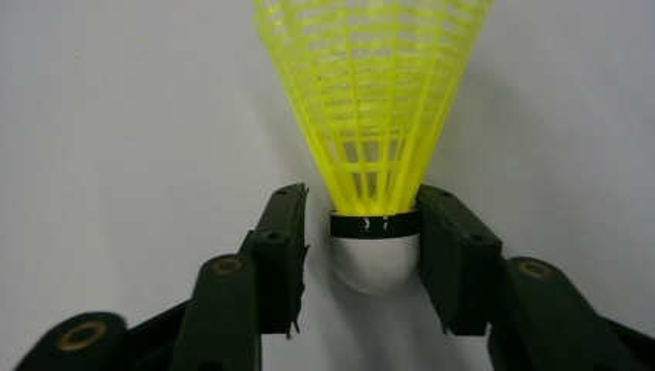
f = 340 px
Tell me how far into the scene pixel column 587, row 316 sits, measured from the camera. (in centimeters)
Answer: approx. 5cm
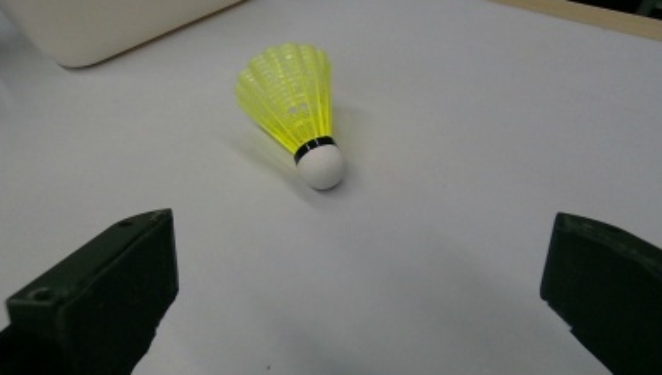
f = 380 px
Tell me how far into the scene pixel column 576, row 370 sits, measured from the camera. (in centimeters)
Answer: approx. 14cm
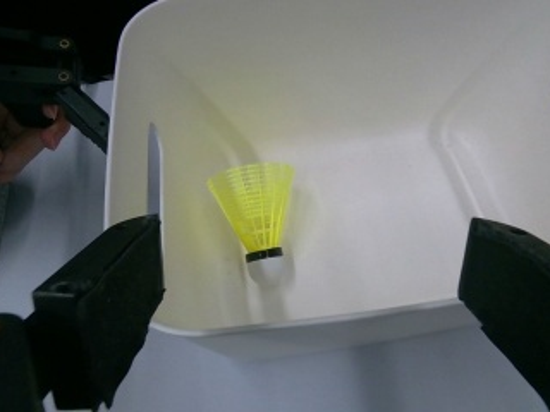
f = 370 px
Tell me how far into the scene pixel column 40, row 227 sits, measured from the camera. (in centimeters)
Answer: approx. 30cm
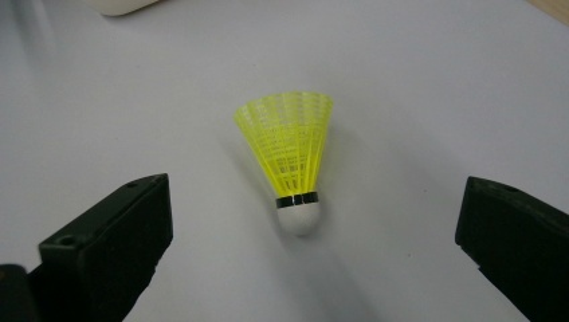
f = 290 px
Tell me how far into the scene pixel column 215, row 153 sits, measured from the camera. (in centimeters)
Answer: approx. 22cm
